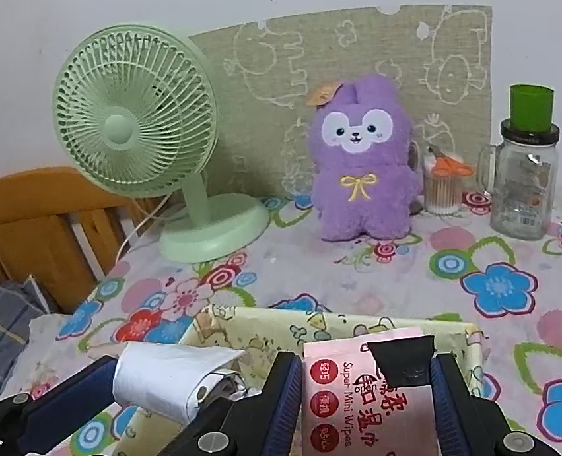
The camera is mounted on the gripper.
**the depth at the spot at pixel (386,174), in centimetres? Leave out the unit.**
47

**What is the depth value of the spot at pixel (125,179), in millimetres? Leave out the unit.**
457

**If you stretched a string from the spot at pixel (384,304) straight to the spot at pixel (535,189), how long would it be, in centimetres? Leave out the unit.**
22

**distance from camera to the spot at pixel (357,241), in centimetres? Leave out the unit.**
50

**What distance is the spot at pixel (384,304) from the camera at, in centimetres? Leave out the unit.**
39

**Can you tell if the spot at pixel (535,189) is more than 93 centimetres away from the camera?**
nope

